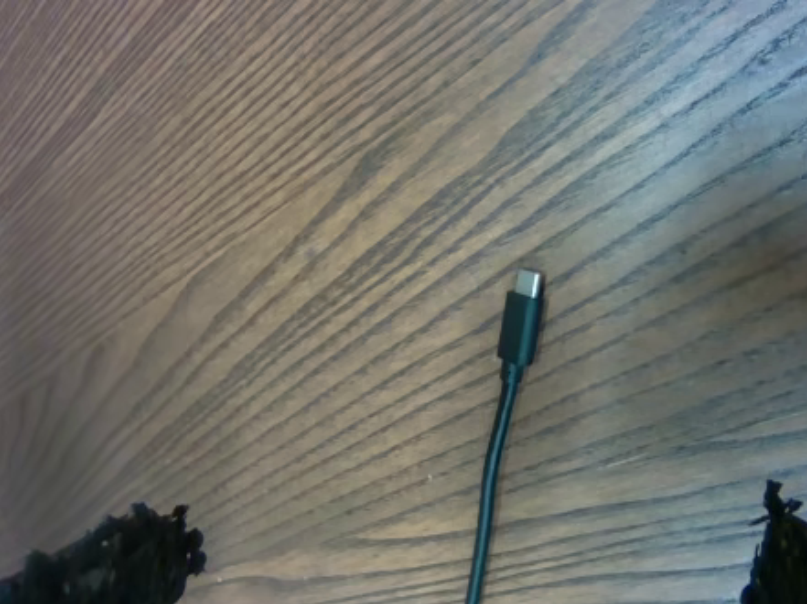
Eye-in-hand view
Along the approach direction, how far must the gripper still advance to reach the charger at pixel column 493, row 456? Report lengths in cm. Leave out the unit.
8.0
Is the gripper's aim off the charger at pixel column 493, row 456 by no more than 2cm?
no
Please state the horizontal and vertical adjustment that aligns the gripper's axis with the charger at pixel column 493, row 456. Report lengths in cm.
0.6 right and 4.3 down
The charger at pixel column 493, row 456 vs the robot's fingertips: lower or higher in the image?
higher
